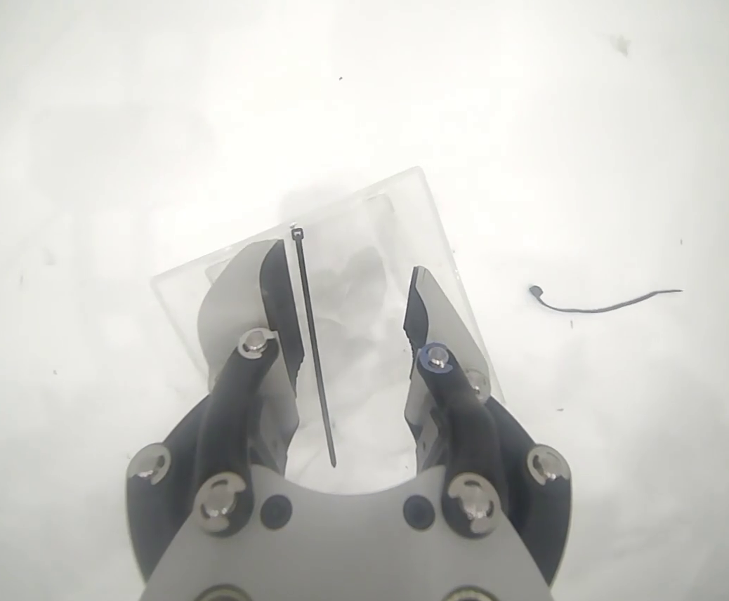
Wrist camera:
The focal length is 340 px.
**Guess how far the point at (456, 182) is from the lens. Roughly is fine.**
about 16 centimetres

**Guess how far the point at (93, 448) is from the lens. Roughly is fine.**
about 15 centimetres

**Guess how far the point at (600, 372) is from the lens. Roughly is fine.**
about 19 centimetres

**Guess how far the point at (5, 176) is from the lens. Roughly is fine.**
about 12 centimetres

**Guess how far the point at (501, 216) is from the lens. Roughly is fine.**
about 16 centimetres

